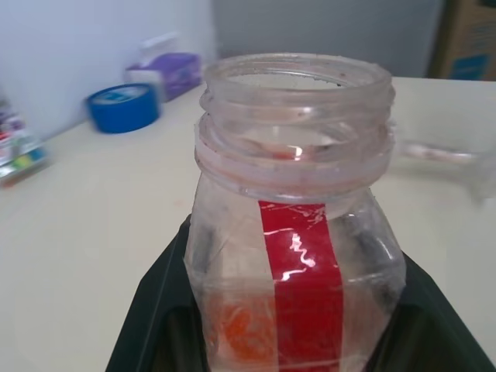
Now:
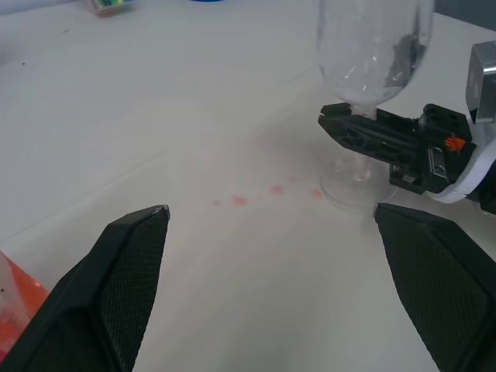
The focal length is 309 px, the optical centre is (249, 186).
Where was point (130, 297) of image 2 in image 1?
on the gripper
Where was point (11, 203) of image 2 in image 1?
out of view
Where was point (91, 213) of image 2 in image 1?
out of view
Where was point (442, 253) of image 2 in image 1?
on the gripper
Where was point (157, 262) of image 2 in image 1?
on the gripper
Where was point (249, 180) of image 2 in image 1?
out of view
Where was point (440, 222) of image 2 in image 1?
on the gripper
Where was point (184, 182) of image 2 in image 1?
out of view
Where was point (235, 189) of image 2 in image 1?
out of view
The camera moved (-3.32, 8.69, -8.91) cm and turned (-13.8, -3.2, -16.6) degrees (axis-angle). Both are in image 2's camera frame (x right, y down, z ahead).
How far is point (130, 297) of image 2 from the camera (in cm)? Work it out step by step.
Match in image 1: it moves with the camera, so can't triangulate
Estimated depth ≈ 7.0 cm
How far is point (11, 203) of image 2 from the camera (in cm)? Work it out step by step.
Match in image 1: out of view, so can't triangulate
Estimated depth ≈ 24.5 cm
